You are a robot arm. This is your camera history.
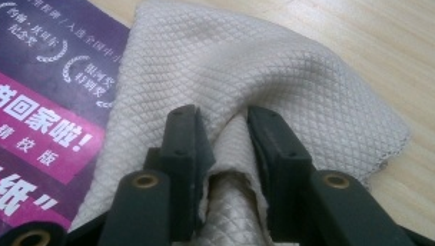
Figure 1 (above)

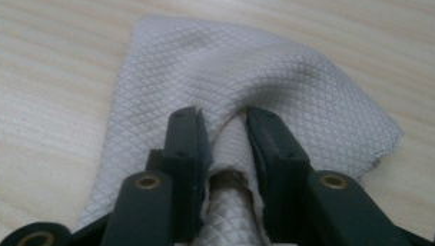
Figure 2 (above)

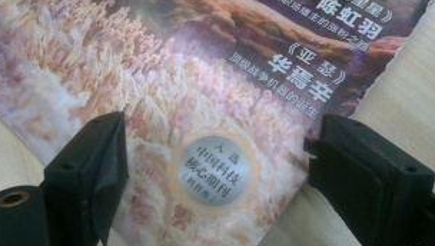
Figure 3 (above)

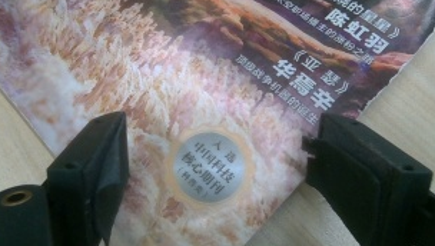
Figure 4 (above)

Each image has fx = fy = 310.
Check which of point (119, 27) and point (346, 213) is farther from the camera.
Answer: point (119, 27)
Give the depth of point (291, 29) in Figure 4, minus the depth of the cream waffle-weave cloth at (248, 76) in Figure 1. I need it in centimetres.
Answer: 3 centimeters
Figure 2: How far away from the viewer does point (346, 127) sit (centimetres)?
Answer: ~11 centimeters
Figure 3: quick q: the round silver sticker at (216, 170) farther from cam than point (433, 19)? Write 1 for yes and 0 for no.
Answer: 0
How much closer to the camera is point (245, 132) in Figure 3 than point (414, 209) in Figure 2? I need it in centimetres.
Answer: 4 centimeters
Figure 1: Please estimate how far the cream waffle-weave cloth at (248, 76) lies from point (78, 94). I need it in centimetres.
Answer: ~7 centimeters
